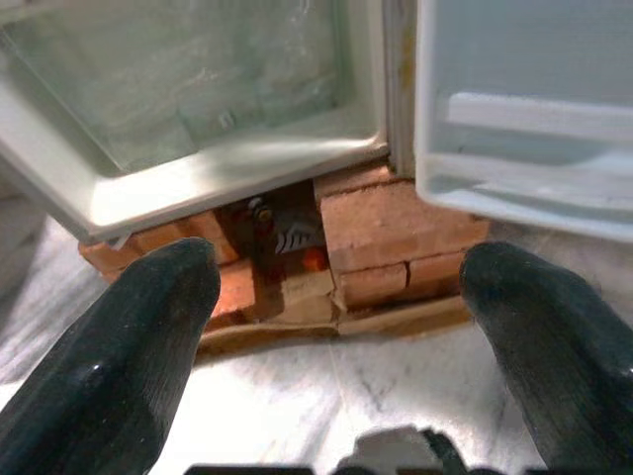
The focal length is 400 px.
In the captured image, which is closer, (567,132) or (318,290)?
(567,132)

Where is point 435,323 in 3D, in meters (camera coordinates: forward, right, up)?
(0.639, 0.183, -0.134)

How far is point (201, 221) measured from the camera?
1.940 feet

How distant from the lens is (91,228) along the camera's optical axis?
531 mm

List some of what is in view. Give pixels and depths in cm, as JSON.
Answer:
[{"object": "bricks", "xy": [396, 238], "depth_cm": 51.9}]

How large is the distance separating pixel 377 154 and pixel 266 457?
1.493 ft

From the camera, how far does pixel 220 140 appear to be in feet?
1.91

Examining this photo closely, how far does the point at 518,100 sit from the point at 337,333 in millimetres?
454

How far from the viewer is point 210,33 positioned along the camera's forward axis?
0.46m

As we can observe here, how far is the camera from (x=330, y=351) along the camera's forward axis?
0.65 m

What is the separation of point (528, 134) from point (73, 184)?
0.52m

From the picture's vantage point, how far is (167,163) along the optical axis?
0.58 m

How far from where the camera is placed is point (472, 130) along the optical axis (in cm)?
33.5

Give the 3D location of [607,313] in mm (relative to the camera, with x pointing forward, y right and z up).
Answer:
(64, 46, -12)

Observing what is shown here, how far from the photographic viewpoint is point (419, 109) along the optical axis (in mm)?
333

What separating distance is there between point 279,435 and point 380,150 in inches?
17.05

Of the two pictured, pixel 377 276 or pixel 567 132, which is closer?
pixel 567 132

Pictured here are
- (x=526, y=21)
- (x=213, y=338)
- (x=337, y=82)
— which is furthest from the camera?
(x=213, y=338)
